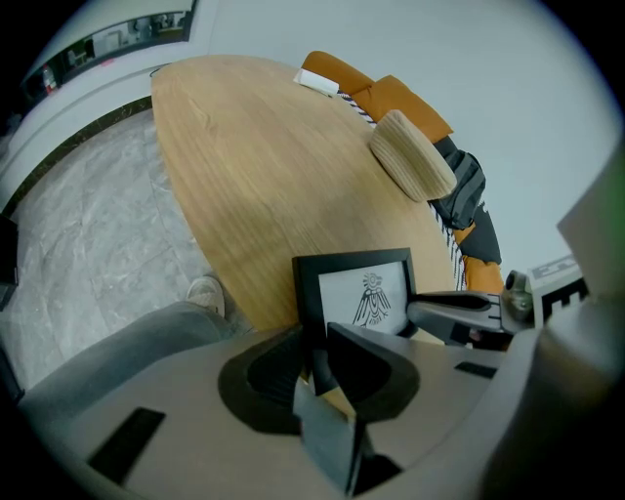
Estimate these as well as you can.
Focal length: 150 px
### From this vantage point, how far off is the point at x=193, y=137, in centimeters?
10.8 centimeters

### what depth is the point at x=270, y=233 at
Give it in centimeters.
12.2 centimeters

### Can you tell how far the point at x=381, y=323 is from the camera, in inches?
5.2 inches

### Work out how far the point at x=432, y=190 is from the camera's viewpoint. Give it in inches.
9.8 inches

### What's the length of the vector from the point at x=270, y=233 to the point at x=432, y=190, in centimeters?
33.6 centimeters

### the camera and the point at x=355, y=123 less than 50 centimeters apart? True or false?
true

